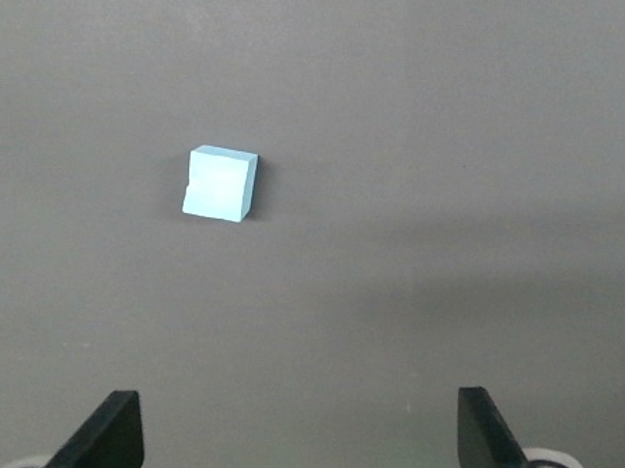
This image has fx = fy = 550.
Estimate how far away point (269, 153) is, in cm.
58.5
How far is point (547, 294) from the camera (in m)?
0.623
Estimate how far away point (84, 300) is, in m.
0.626
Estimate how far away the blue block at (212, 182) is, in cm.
53.3
